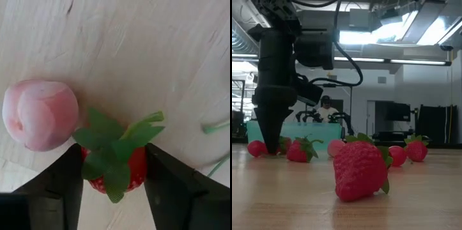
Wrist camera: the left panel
| how much farther pixel [92, 198] is than the pale pink fruit at [40, 115] | 4.4 centimetres |
| range to the red strawberry at [115, 167] | 9.1 centimetres |
| pixel [63, 33] distance from lens | 9.4 centimetres |
| depth reading for pixel [156, 203] | 7.5 centimetres |
| measured depth of pixel [192, 181] | 6.9 centimetres |
| depth reading for pixel [28, 60] | 9.6 centimetres |
| pixel [74, 117] camera depth | 9.0 centimetres |
| measured depth of pixel [184, 92] | 10.8 centimetres |
